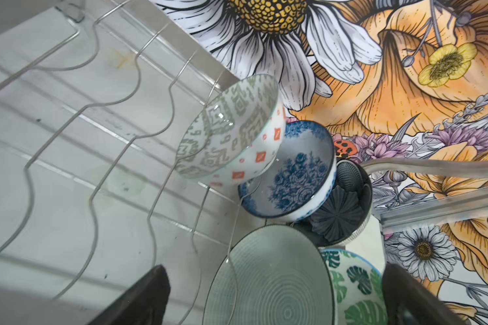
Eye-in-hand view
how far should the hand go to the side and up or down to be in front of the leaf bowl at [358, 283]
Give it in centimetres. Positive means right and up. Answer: [8.8, -13.0]
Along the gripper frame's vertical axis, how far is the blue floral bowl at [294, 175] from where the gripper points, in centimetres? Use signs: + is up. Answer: -6.3
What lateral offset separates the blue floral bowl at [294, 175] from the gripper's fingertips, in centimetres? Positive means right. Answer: 2.6
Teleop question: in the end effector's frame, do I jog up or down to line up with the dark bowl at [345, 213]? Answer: down
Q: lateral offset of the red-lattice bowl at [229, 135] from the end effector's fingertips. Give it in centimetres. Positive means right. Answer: -5.2
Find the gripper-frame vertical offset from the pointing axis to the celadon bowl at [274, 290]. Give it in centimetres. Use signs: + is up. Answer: -9.1
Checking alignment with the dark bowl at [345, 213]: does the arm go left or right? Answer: right
